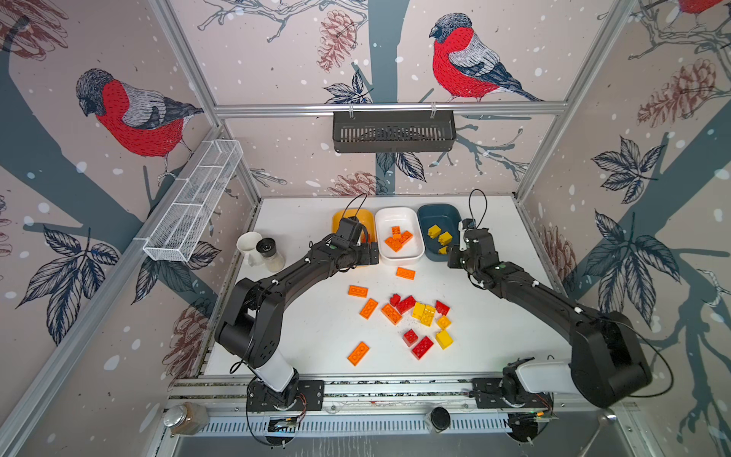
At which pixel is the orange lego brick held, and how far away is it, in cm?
(398, 238), 105.4 cm
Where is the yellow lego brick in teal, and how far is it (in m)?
(435, 230), 1.075 m
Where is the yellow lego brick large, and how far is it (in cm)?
(425, 313), 88.0 cm
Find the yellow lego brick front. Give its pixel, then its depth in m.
(444, 339), 0.830 m
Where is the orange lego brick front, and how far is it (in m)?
(357, 355), 0.811 m
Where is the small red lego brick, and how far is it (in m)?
(410, 337), 0.811 m
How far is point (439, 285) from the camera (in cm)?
96.5
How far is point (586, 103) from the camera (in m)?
0.885
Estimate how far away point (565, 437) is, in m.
0.688
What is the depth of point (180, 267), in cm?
81.2
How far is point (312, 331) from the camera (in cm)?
86.0
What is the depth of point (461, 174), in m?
1.204
